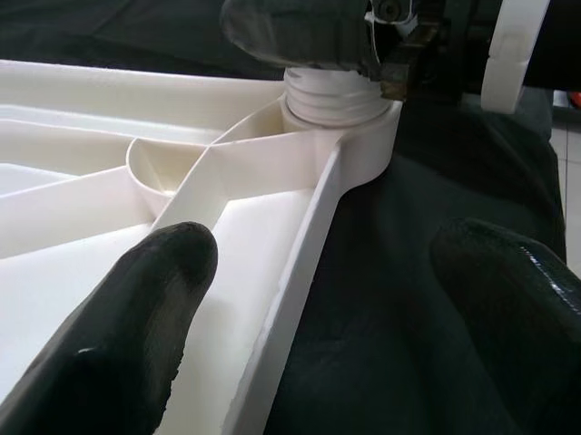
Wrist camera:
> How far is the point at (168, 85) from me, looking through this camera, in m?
Depth: 0.168 m.
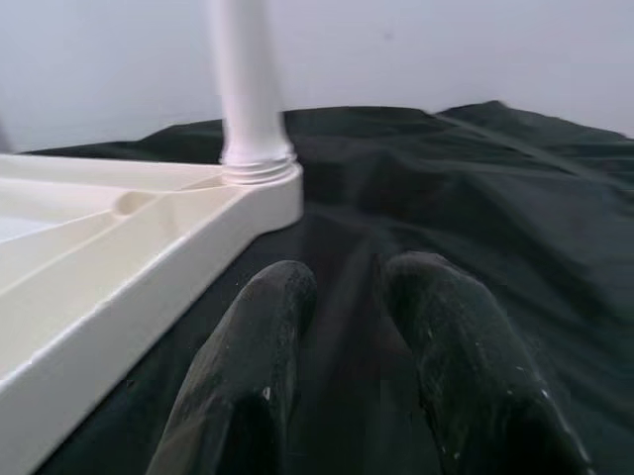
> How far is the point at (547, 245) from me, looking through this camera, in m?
Depth: 0.200 m.
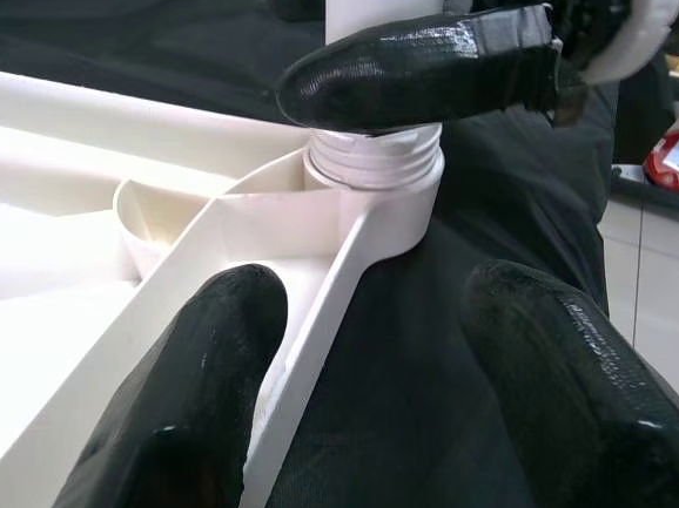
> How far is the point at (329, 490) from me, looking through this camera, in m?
Depth: 0.118 m.
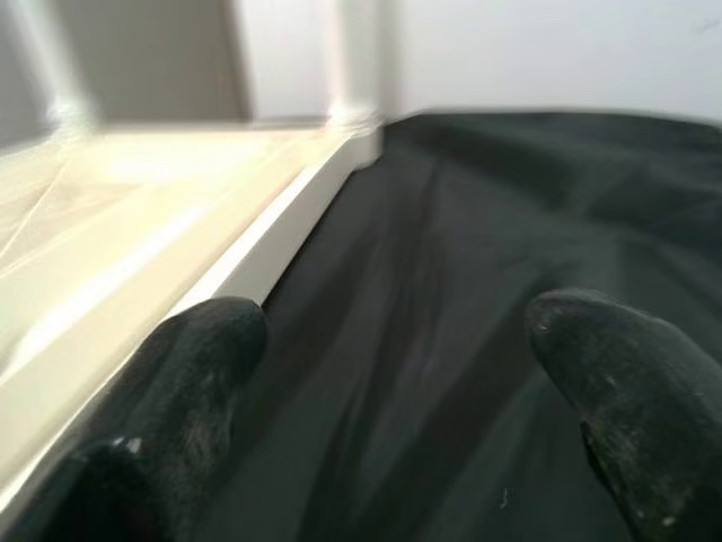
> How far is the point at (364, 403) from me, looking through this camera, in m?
Depth: 0.172 m.
